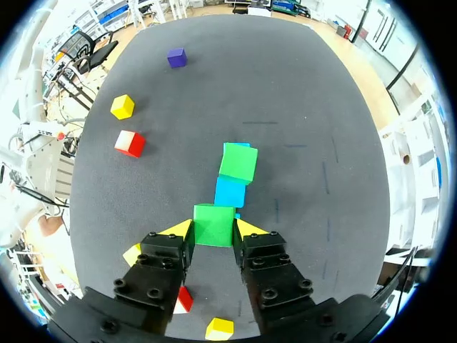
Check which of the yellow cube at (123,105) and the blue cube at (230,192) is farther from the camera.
The yellow cube is the farther one.
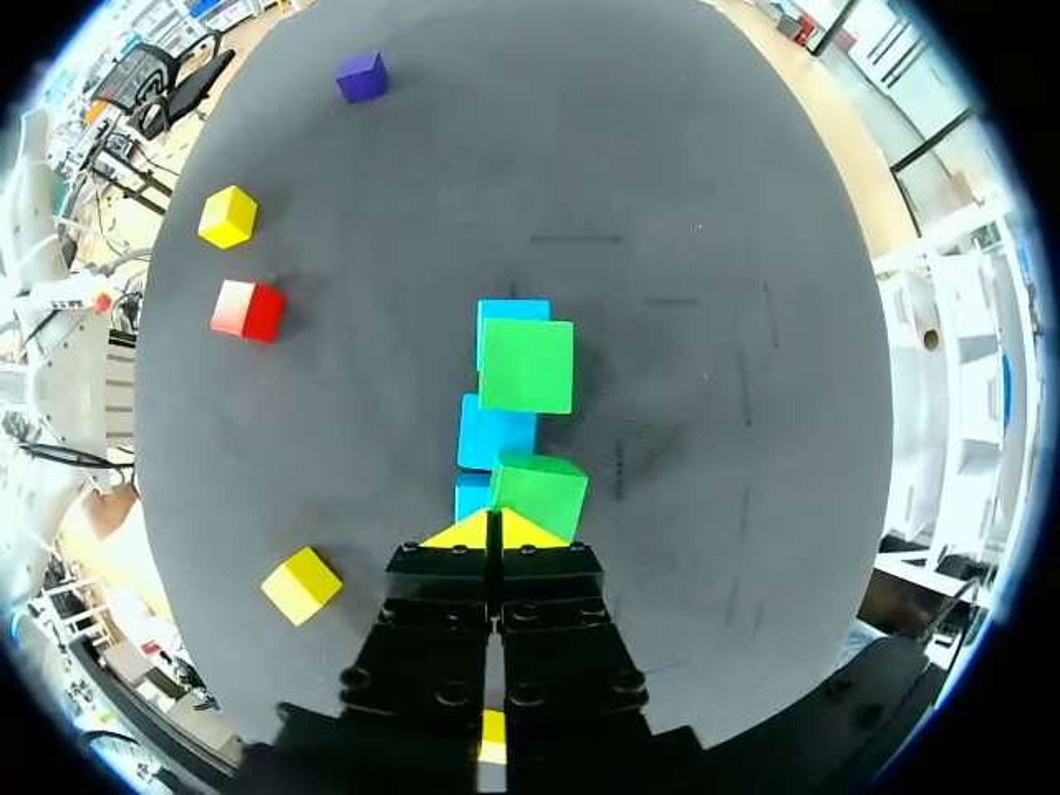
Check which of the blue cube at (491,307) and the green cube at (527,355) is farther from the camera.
The blue cube is the farther one.
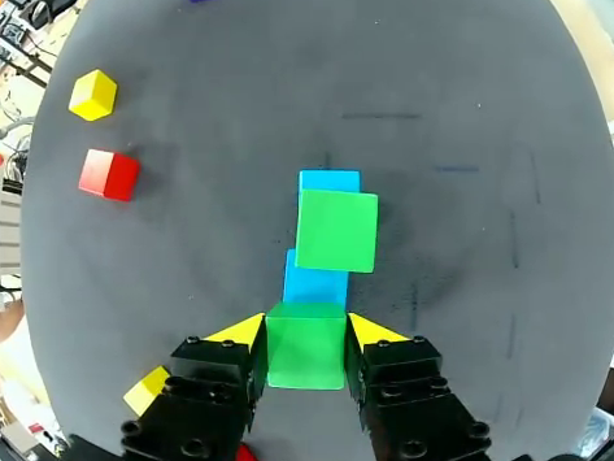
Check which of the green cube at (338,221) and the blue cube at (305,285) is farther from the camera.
The blue cube is the farther one.
